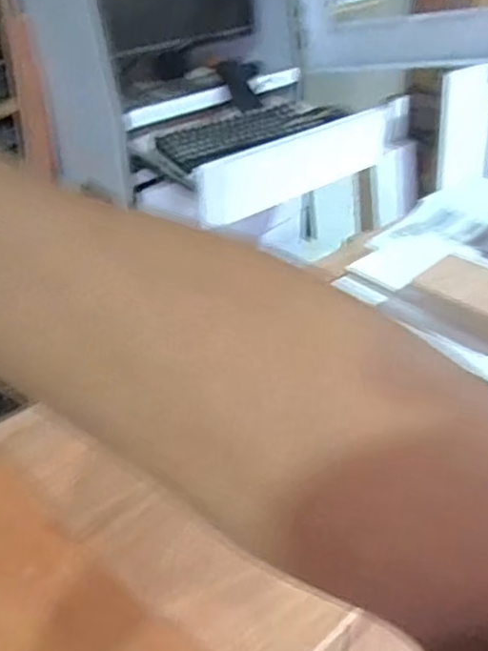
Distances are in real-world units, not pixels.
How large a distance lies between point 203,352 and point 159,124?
1241mm

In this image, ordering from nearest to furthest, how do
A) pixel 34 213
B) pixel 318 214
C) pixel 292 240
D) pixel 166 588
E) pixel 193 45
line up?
pixel 34 213, pixel 166 588, pixel 193 45, pixel 292 240, pixel 318 214

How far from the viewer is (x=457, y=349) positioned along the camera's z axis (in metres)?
1.14

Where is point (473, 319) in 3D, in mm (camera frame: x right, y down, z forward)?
(425, -11, 1151)

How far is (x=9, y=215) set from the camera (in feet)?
0.52

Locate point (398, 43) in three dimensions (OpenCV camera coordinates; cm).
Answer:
(36.6, -66.7, 145.5)

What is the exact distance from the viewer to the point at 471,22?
1.34m

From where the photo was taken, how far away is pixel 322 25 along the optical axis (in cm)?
154.0

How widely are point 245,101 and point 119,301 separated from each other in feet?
4.61

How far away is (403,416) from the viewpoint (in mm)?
167

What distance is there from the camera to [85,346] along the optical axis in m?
0.17

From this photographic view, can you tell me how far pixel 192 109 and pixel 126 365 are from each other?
1.29m

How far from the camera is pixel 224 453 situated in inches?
6.71

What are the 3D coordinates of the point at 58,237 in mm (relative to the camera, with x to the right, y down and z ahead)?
(-47, -22, 162)

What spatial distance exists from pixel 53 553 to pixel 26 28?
1.15 meters

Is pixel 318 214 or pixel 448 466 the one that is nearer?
pixel 448 466

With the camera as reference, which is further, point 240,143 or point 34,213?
point 240,143

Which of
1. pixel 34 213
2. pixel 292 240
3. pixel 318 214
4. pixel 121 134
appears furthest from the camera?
pixel 318 214

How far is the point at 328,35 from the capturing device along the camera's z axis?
155.6cm

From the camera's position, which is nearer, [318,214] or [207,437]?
[207,437]

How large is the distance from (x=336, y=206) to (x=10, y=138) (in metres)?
1.57

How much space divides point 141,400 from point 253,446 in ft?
0.11

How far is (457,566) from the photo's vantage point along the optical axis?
0.17 meters
